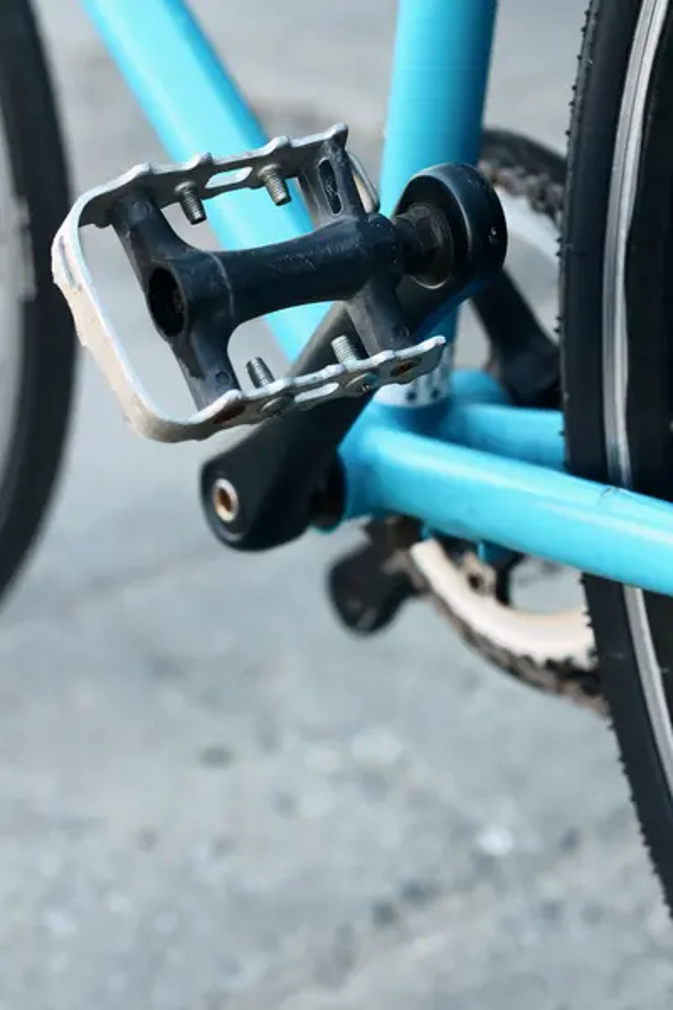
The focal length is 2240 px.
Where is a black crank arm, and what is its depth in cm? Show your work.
Position in the image: (310, 441)
Endpoints: (226, 542), (488, 186)
Apparent span = √((488 − 226)² + (542 − 186)²) = 442 px
Physical span ≈ 12.8 cm
Depth = focal length × physical span / apparent span = 2240 × 12.8 / 442 = 64.9 cm
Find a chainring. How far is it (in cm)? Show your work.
Position in the image: (475, 579)
Endpoints: (515, 135), (515, 675)
Apparent span = 675 − 135 = 540 px
Physical span ≈ 18.0 cm
Depth = focal length × physical span / apparent span = 2240 × 18.0 / 540 = 74.7 cm
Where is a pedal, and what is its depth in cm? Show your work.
Position in the image: (258, 283)
Endpoints: (66, 297), (450, 266)
Apparent span = √((450 − 66)² + (297 − 266)²) = 385 px
Physical span ≈ 9.6 cm
Depth = focal length × physical span / apparent span = 2240 × 9.6 / 385 = 55.9 cm
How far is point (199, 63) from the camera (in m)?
0.692
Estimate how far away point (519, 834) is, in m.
0.851
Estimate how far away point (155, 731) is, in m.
0.917
